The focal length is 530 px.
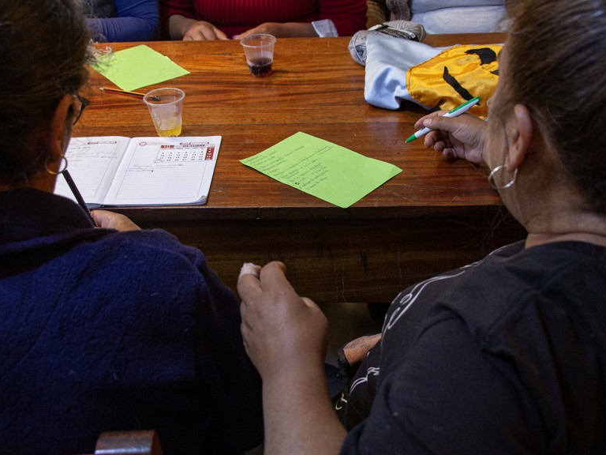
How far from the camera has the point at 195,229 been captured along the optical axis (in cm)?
117

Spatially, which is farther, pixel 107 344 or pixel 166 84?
pixel 166 84

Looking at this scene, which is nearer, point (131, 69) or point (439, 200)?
point (439, 200)

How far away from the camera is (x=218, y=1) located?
6.96ft

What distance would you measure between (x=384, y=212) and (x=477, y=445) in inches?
25.0

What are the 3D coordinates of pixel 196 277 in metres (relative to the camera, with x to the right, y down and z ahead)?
(-0.13, 0.06, 0.64)

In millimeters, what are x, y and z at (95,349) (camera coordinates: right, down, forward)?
(-226, 132, 569)

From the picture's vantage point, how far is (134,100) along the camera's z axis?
1434 mm

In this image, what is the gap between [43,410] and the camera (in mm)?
567

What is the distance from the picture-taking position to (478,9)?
2.12 metres

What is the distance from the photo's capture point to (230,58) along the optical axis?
1635 mm

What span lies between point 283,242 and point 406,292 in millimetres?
454

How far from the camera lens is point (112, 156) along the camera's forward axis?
47.5 inches

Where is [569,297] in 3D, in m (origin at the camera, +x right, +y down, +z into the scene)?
(0.26, 0.07, 0.52)

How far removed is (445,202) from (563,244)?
1.68ft

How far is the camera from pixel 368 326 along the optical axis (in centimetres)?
180

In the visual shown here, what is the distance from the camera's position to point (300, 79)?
4.96ft

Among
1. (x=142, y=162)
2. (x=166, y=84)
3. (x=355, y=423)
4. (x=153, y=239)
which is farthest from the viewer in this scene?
(x=166, y=84)

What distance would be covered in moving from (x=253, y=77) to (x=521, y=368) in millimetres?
1242

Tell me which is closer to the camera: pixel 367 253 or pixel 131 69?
pixel 367 253

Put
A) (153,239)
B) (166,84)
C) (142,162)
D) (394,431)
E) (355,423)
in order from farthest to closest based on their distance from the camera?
(166,84)
(142,162)
(355,423)
(153,239)
(394,431)

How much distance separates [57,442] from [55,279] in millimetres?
183

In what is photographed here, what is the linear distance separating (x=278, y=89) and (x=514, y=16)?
3.07 ft
